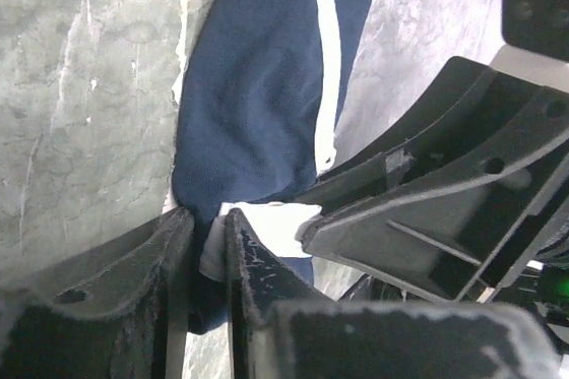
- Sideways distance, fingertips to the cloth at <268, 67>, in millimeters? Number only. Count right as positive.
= 21
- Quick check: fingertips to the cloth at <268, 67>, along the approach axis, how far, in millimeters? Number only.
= 39
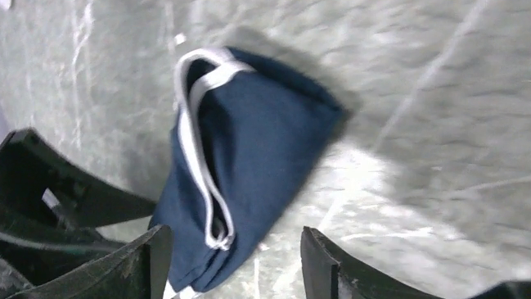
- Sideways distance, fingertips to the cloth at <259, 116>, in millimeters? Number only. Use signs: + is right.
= 10
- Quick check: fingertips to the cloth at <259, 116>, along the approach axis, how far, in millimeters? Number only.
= 62
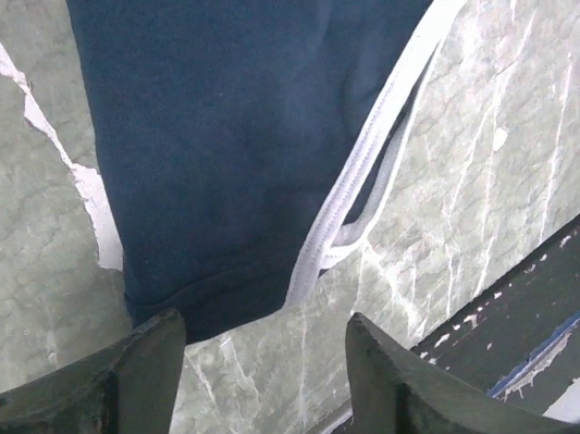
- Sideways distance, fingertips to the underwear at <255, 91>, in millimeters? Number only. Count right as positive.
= -2
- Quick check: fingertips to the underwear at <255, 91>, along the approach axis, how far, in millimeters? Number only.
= 47
